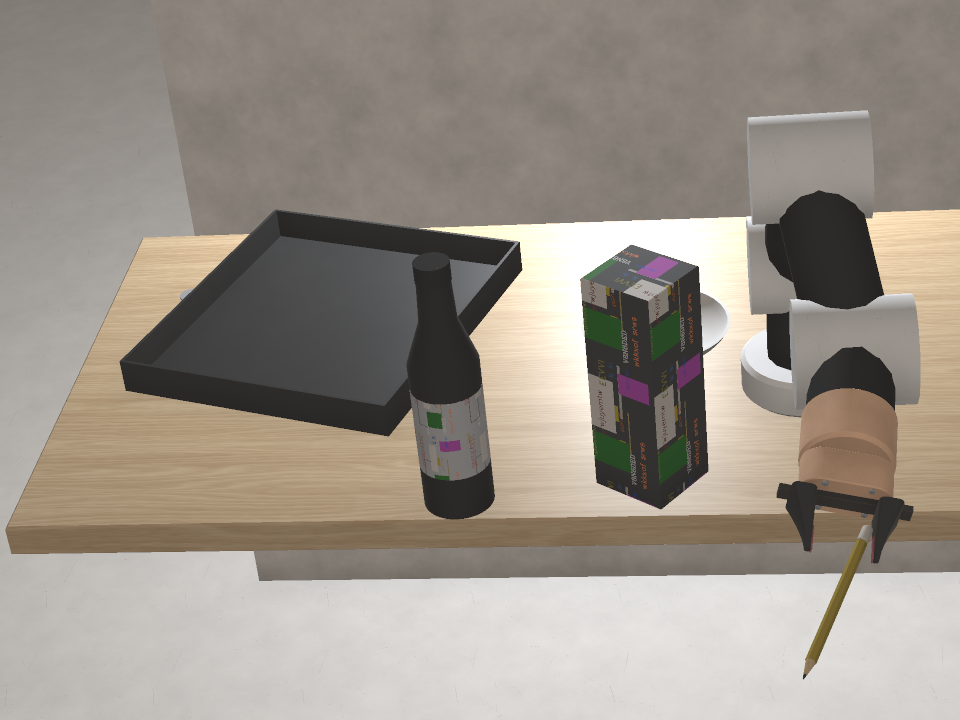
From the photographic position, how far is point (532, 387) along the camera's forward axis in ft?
6.489

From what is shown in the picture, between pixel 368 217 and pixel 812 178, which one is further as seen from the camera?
pixel 368 217

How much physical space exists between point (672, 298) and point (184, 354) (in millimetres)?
567

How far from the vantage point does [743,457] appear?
185.3 centimetres

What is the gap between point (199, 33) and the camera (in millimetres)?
2406

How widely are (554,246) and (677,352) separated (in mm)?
470

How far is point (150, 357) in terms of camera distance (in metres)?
2.065

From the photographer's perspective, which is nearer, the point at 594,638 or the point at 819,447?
the point at 819,447

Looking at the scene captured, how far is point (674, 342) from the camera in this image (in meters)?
1.740

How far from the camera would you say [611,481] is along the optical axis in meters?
1.826

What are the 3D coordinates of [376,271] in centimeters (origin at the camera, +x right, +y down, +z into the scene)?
(-10.4, -8.9, 218.2)

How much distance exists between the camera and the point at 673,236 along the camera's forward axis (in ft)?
7.189

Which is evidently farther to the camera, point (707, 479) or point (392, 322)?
point (392, 322)

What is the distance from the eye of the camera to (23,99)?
164.74 inches

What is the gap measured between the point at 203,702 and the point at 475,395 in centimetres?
99.4

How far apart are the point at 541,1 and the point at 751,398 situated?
0.625m

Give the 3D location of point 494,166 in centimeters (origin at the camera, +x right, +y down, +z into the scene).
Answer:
(1.6, -21.9, 245.8)
